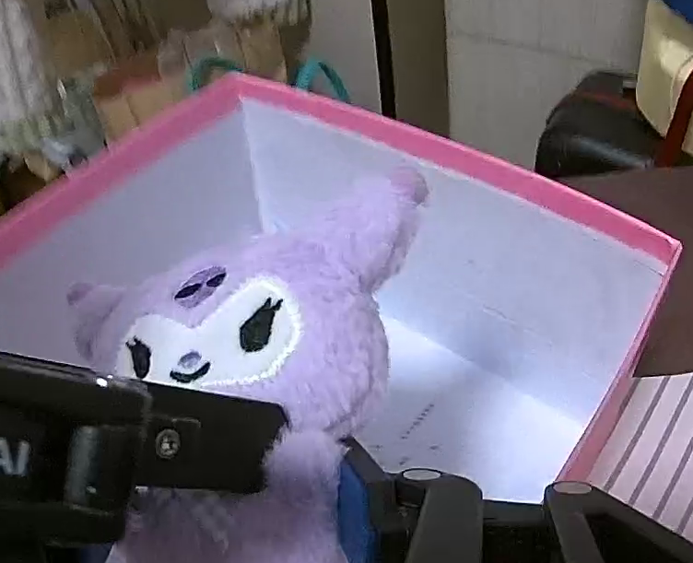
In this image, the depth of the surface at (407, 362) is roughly 31 centimetres.
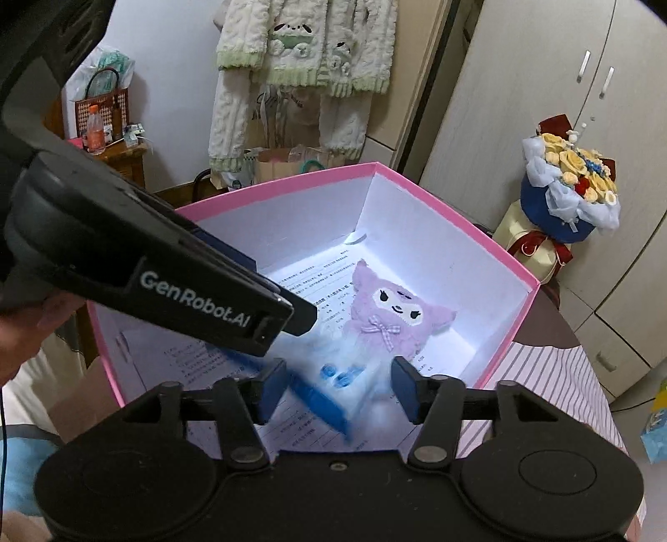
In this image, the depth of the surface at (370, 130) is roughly 107 centimetres.
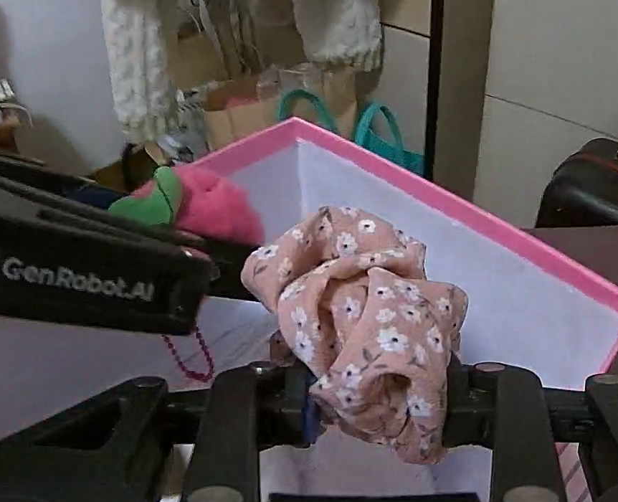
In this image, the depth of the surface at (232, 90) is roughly 114 centimetres.
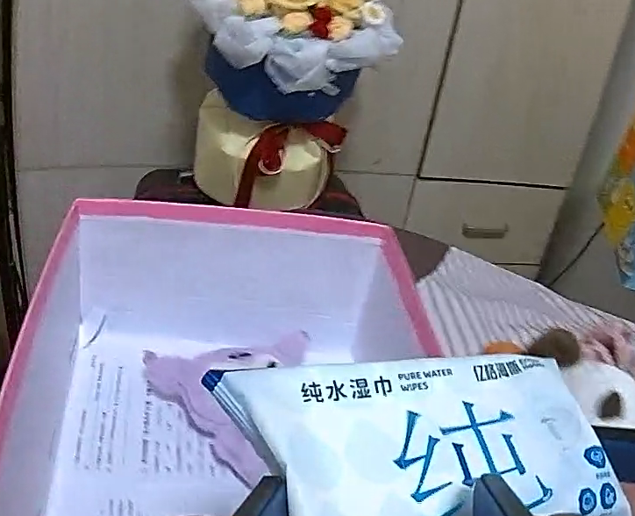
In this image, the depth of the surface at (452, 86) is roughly 111 centimetres.
